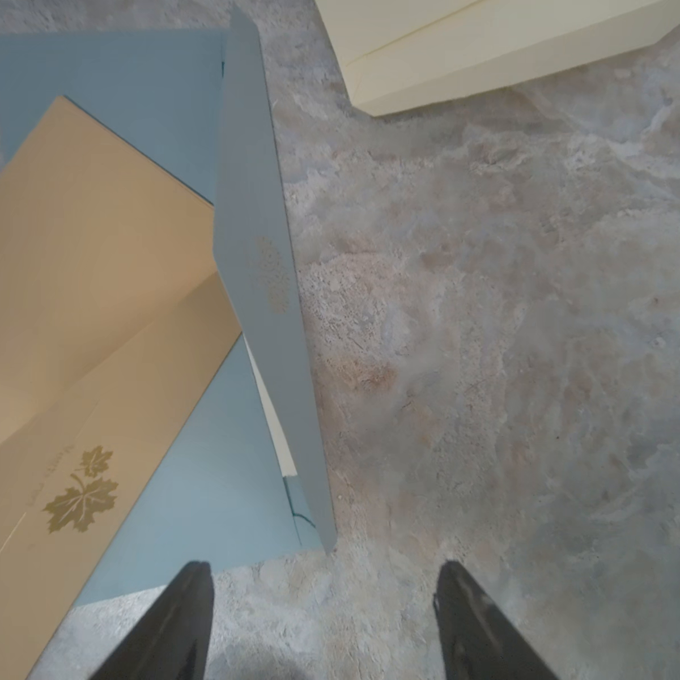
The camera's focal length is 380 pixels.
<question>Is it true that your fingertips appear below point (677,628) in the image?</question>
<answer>no</answer>
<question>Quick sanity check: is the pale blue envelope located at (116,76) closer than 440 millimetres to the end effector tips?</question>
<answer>yes</answer>
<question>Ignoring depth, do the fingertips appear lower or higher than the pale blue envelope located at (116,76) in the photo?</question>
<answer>lower</answer>
